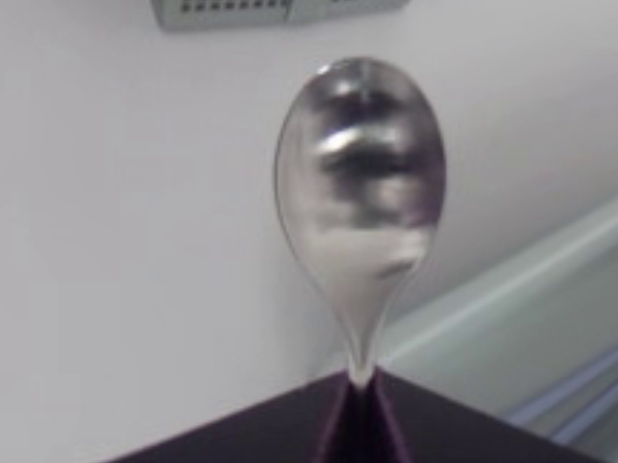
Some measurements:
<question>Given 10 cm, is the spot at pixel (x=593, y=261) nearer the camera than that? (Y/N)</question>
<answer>N</answer>
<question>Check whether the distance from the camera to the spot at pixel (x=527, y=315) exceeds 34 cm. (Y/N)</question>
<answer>N</answer>
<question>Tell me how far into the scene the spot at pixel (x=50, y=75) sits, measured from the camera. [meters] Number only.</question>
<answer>0.273</answer>
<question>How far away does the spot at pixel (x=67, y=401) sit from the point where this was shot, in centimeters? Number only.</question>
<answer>20.7</answer>
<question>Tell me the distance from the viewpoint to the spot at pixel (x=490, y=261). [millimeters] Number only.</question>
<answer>275</answer>
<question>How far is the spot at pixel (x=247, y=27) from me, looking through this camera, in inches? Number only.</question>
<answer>11.9</answer>
